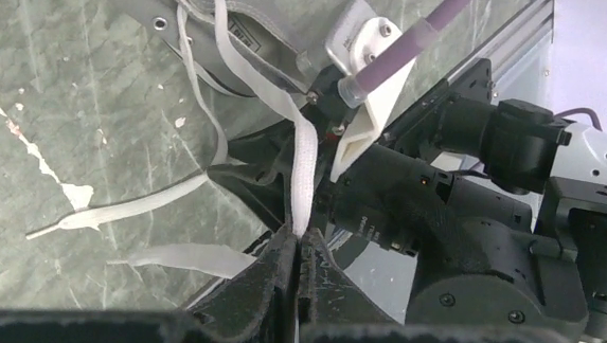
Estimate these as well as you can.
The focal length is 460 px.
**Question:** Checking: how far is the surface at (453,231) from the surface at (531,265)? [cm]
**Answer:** About 3.6 centimeters.

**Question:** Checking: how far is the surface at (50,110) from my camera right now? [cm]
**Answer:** The depth is 26.4 centimeters.

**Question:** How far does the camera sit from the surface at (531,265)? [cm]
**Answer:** Around 19.8 centimeters.

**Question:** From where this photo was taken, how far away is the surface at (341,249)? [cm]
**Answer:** Roughly 48.6 centimeters.

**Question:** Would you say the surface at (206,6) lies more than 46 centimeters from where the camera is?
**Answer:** Nope.

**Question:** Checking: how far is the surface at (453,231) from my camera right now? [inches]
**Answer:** 8.2 inches.

